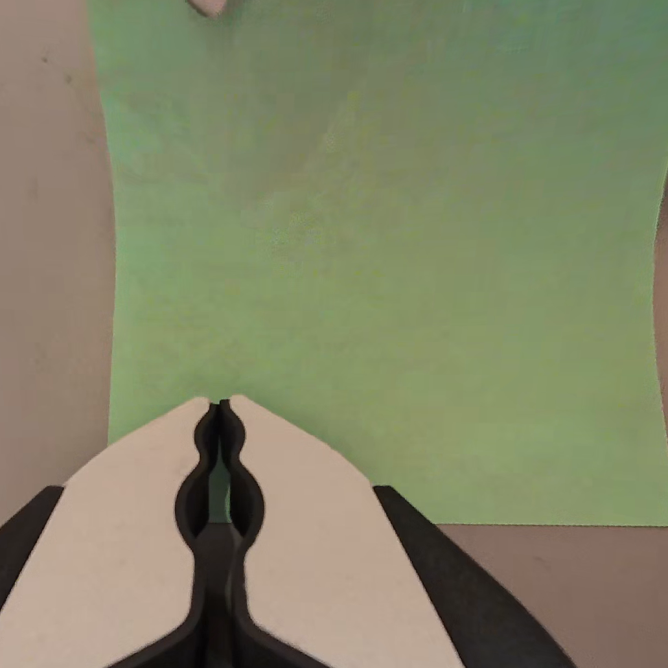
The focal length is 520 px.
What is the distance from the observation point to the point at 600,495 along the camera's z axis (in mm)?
152

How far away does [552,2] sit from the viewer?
0.15 meters

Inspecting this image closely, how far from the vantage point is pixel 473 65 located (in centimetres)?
15.9

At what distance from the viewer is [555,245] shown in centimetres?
17.6

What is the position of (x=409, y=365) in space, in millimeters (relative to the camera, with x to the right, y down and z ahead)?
(20, 11, 157)

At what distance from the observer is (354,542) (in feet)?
0.27

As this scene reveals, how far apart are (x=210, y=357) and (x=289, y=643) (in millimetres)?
97

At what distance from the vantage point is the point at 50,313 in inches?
5.63

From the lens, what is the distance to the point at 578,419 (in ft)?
0.52

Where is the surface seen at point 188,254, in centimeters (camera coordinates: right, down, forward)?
(-4.4, -2.2, 15.7)

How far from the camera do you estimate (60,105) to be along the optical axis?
0.554 feet

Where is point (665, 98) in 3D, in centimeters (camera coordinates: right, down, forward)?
(8.1, -5.6, 17.1)

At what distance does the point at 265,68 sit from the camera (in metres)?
0.15
